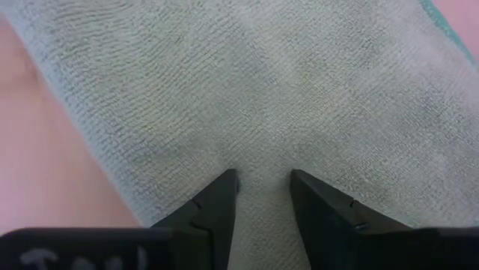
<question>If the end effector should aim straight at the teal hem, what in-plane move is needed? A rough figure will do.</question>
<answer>right 9 cm, up 7 cm</answer>
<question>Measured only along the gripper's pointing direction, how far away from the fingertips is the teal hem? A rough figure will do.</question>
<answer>4 cm</answer>
